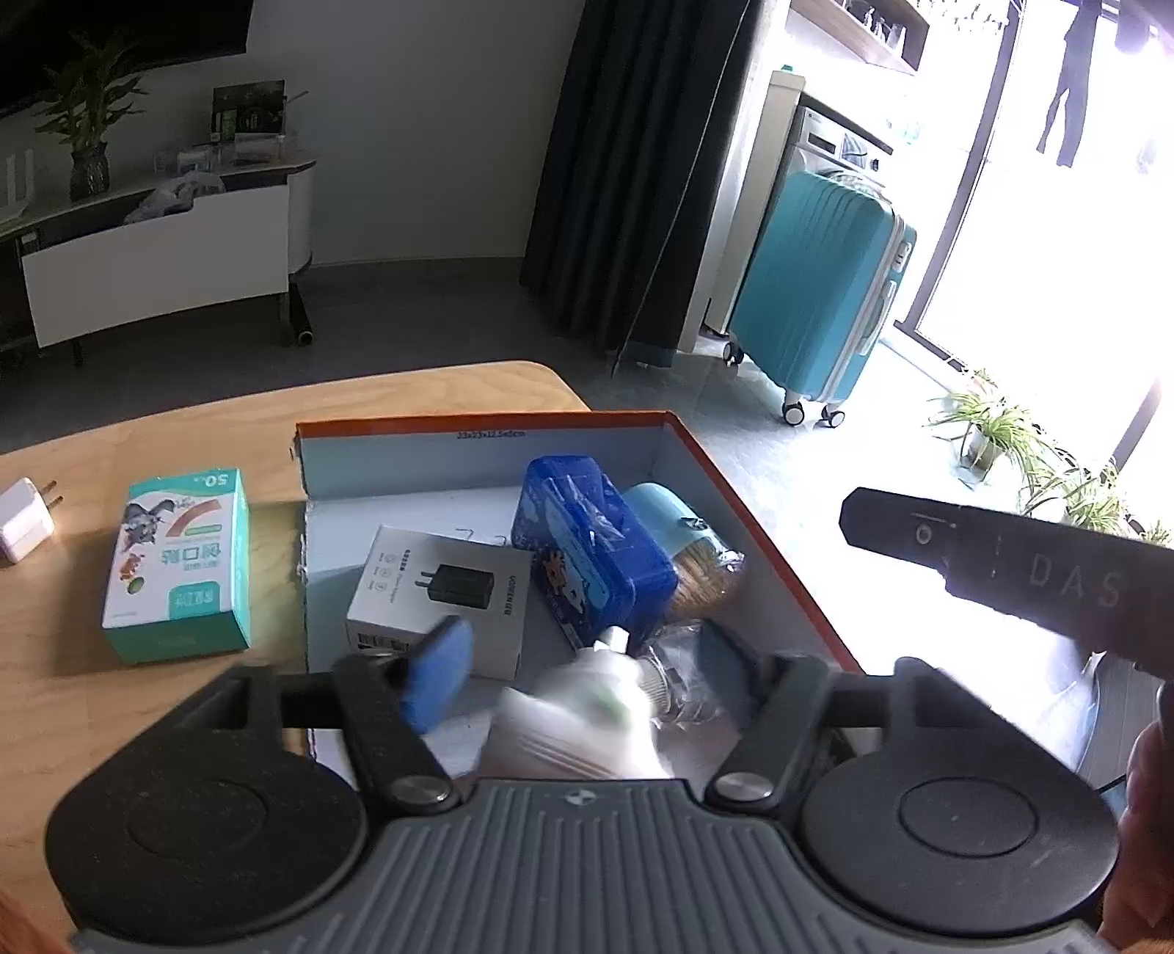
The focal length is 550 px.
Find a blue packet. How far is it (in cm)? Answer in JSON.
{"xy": [601, 571], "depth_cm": 21.5}
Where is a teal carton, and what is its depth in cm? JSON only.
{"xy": [177, 591], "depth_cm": 18.4}
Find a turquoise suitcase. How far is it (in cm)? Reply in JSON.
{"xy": [833, 249], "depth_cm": 107.6}
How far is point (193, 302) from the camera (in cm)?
81.2
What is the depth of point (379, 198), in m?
1.250
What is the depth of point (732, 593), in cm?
25.6
